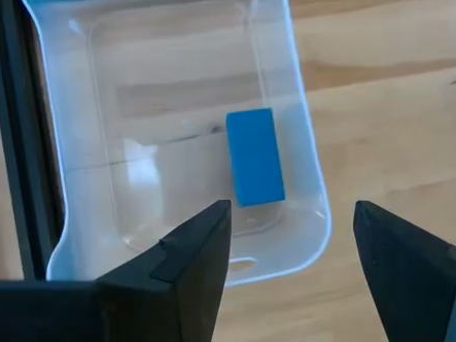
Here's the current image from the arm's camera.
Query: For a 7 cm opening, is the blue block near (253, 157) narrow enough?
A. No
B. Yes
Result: B. Yes
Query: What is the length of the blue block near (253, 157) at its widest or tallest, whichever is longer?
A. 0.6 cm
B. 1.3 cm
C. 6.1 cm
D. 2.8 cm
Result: C. 6.1 cm
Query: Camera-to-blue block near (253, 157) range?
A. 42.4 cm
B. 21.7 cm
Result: B. 21.7 cm
